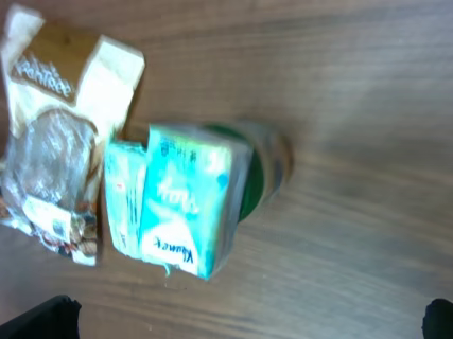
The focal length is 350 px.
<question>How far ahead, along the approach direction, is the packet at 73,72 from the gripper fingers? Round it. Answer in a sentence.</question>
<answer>The approach depth from the fingertips to the packet at 73,72 is about 24 cm.</answer>
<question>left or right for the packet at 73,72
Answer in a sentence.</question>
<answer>From the hand's current position, the packet at 73,72 is to the left.</answer>
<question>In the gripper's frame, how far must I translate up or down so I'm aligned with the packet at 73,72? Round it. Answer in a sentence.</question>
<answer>The TCP, moving up or down in the gripper's frame to center on the packet at 73,72, needs to go 4 cm up.</answer>
